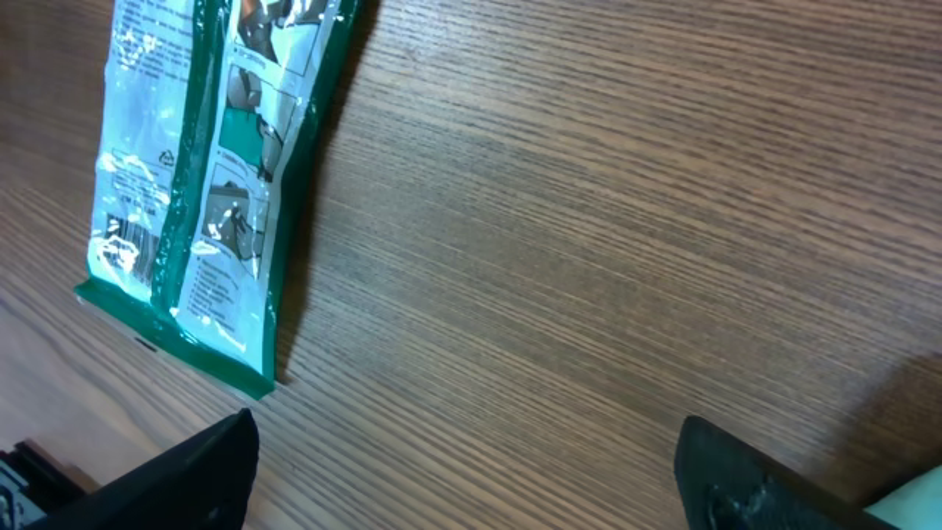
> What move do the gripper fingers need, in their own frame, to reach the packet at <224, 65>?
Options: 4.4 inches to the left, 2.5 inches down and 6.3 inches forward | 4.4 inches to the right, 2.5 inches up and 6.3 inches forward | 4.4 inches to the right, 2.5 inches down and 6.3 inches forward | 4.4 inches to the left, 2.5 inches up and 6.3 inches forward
4.4 inches to the left, 2.5 inches up and 6.3 inches forward
